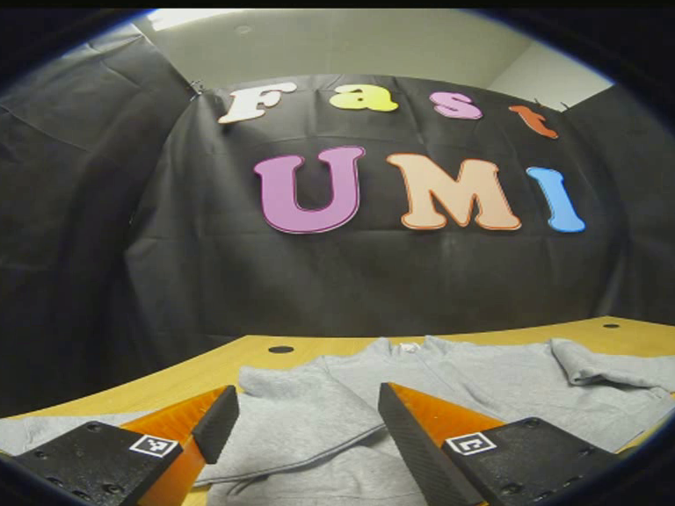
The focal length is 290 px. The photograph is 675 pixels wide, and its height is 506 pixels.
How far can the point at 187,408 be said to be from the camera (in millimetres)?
94

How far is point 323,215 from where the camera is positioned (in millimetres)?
705

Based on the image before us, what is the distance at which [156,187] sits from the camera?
2.332 ft

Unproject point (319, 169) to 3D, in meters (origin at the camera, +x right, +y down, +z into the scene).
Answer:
(-0.045, -0.261, 0.736)

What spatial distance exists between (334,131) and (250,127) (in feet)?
0.846

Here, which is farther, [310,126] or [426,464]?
[310,126]

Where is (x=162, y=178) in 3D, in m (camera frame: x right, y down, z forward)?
(-0.527, -0.278, 0.718)

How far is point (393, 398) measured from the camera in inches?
4.86

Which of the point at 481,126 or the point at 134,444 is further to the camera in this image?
the point at 481,126

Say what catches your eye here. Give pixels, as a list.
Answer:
- grey knit sweatshirt [452,374]

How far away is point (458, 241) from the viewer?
2.351ft

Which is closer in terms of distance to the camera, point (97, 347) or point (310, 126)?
point (97, 347)

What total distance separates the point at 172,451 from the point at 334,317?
623mm

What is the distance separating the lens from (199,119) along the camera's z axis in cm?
76.7

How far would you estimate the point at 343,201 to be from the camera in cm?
71.4

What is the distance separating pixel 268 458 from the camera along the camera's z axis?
15.1 centimetres

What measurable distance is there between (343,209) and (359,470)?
0.642 m

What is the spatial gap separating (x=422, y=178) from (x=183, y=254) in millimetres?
702
